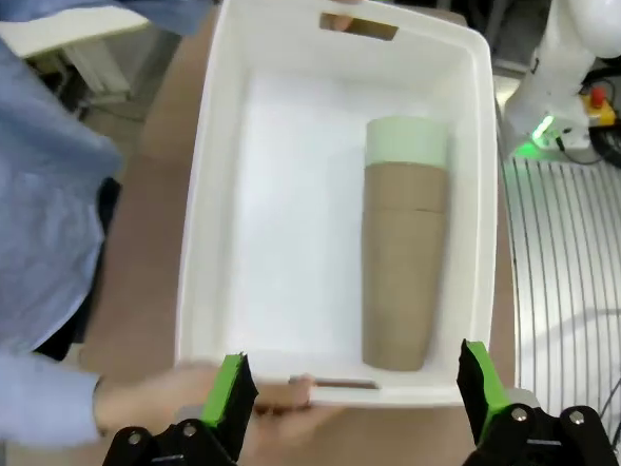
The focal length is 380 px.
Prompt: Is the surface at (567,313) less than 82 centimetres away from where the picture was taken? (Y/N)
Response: Y

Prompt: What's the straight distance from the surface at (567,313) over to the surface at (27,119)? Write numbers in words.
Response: Ninety-one centimetres

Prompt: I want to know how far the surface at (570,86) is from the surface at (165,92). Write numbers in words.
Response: Seventy-eight centimetres

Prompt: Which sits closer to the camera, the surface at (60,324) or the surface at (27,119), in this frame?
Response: The surface at (27,119)

